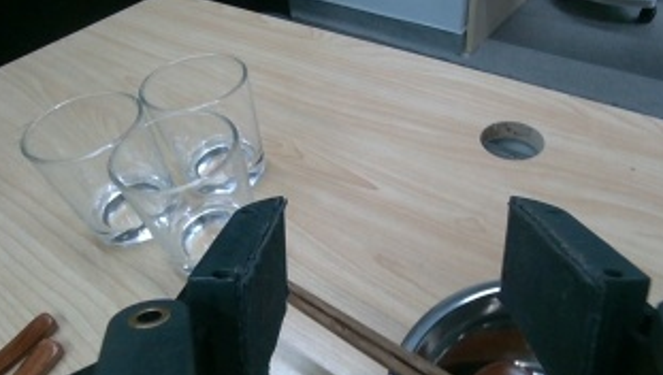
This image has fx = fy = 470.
Of the steel bowl at (x=425, y=322) and the point at (x=561, y=30), the camera is farther from the point at (x=561, y=30).
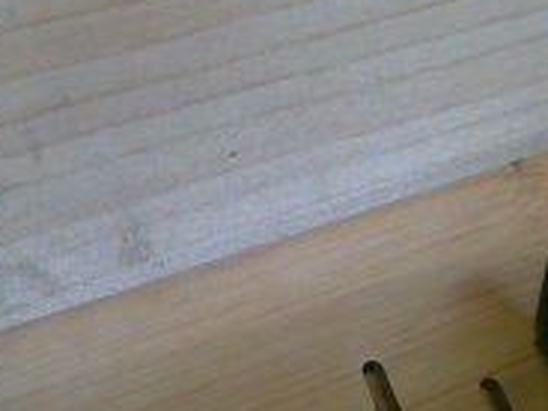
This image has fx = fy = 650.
Of the coaster at (x=153, y=403) and the point at (x=397, y=165), the camera is farther from the point at (x=397, y=165).
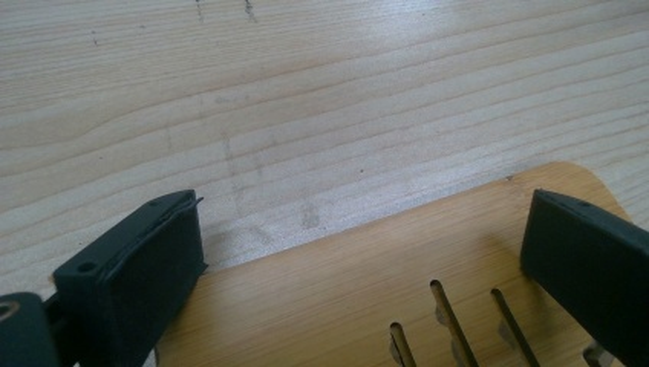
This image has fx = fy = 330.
Of the slotted wooden board at (x=368, y=291) and the point at (x=447, y=83), the camera is farther from the point at (x=447, y=83).
